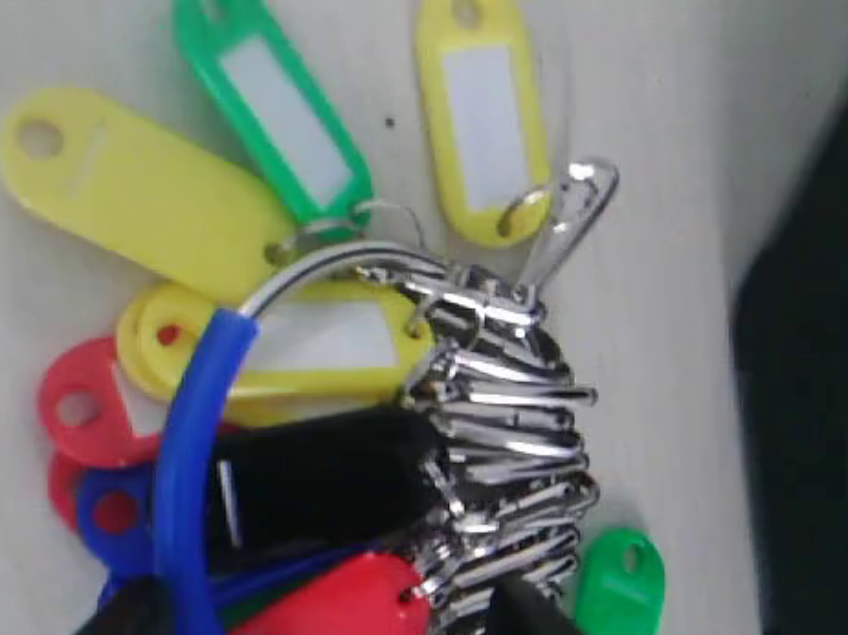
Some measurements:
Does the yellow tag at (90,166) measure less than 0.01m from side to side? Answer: No.
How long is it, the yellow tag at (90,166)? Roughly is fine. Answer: 0.04m.
